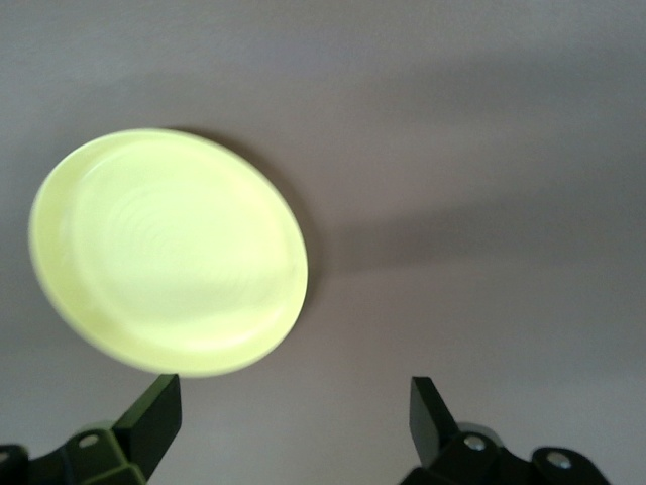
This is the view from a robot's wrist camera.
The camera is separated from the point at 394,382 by 0.325 m.
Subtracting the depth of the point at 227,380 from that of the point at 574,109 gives -0.092 m.
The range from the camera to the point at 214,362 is 0.307 m.
